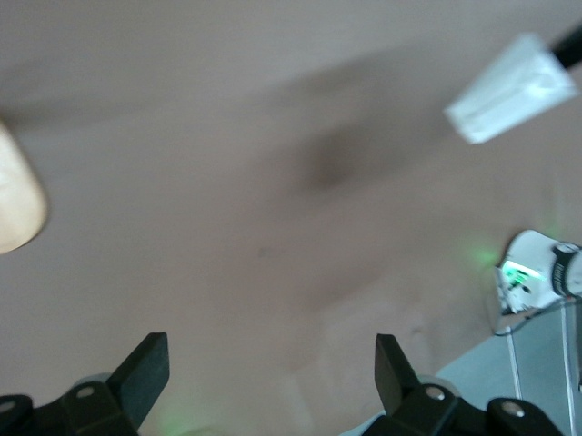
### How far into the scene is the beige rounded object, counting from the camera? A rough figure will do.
Looks like 51 centimeters.

